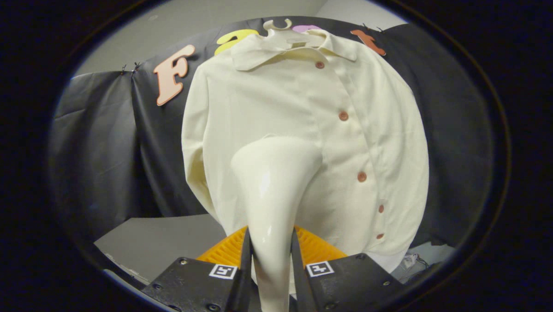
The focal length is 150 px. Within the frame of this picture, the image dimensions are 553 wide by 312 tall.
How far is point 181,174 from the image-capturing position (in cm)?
55.3

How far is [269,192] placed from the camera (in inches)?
5.03

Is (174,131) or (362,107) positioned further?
(174,131)

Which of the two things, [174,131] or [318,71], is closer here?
[318,71]

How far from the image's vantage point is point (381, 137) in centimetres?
19.7

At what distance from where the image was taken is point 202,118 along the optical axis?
195 mm

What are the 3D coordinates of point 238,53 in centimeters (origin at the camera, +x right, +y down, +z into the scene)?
(-5.9, -19.1, 18.5)

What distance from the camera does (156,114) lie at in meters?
0.496

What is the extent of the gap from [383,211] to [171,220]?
1.668 ft

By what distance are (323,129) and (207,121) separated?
0.525 ft

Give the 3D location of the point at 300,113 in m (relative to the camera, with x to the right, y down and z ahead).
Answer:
(0.032, -0.063, 0.190)

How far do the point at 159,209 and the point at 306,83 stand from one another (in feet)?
2.704

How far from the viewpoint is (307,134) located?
19.1 centimetres

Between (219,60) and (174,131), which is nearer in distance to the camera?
(219,60)

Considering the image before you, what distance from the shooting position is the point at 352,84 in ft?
0.634

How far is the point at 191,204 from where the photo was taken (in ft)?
1.871

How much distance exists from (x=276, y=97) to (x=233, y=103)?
59mm

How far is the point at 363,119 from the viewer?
195 mm

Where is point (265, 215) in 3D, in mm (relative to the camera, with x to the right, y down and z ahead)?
(-9, 57, 117)

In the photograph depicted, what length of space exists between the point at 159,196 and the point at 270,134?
69.0 centimetres

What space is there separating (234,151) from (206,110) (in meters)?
0.085
